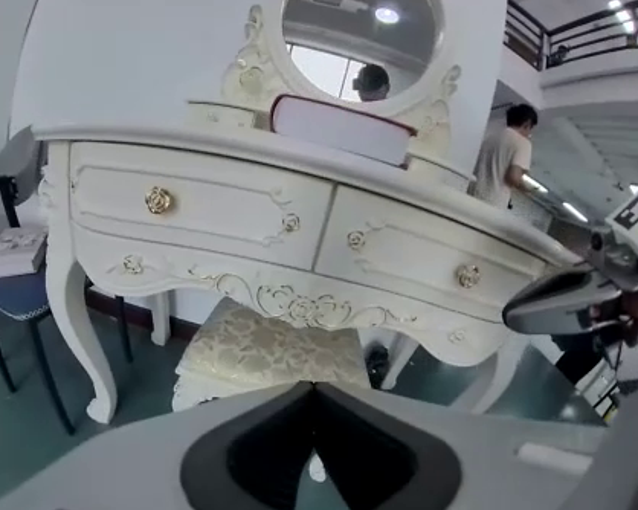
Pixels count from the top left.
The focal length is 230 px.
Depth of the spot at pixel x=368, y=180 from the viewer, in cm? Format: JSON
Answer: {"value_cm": 25.2}
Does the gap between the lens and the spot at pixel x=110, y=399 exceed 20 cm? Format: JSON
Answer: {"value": true}
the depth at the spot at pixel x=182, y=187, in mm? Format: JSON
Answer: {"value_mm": 247}
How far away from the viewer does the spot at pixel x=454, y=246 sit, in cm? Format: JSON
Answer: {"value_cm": 28.2}
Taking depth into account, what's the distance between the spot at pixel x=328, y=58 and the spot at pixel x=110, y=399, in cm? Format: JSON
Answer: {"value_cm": 116.1}
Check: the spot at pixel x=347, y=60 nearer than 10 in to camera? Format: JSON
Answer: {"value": false}
